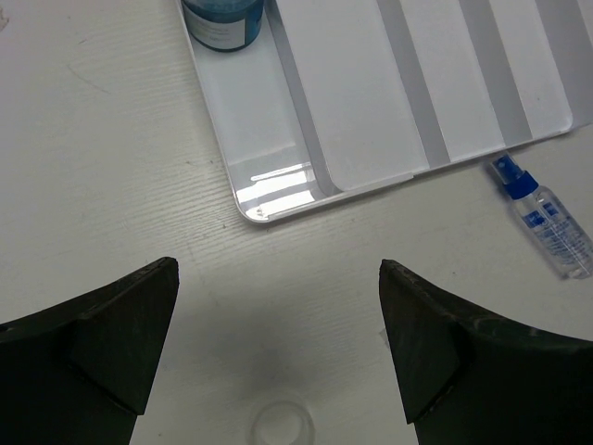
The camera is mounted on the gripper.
the spot at pixel <321, 178> range from camera (centimeters): 29.3
d(the spot at pixel <111, 232>, the spot at pixel <231, 414>) (centimeters): 17.3
Euclidean distance the spot at pixel <216, 44> to the spot at pixel <558, 19> (centimeters): 31.5
the spot at pixel <135, 246> camera depth (centimeters): 28.8
depth to the spot at pixel <558, 19> (centimeters): 33.4
the spot at pixel <277, 274> depth value (centimeters): 30.1
